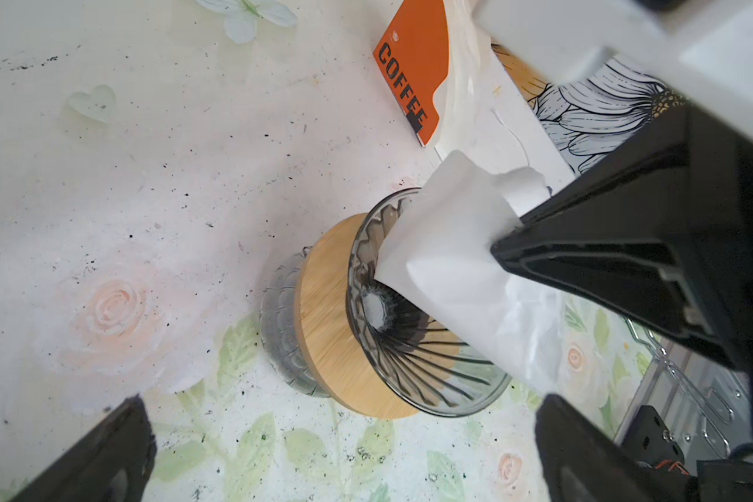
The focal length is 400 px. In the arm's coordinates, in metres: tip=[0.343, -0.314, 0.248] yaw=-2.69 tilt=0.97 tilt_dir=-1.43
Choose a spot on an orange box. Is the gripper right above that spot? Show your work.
Orange box: at (412, 50)
Going straight down, the gripper lands at: (213, 405)
Offset right in the image ≈ 0.156 m
Offset up in the image ≈ 0.317 m
Image right, in the arm's axes = (cos(yaw), sin(yaw)) = (cos(-2.69), sin(-2.69)) = (-0.900, -0.436)
Image up, in the arm's axes = (-sin(yaw), cos(yaw)) = (0.436, -0.900)
Move = offset right · image right + offset up · image up = 0.156 · (-0.900, -0.436) + 0.317 · (0.436, -0.900) = (-0.002, -0.353) m
Target = tip + move = (0.343, -0.314) + (-0.002, -0.353) = (0.341, -0.667) m
Length of the move = √((-0.002)² + (-0.353)²) = 0.353 m
Lined up (within 0.02 m)? 0.353 ≥ 0.02, so no
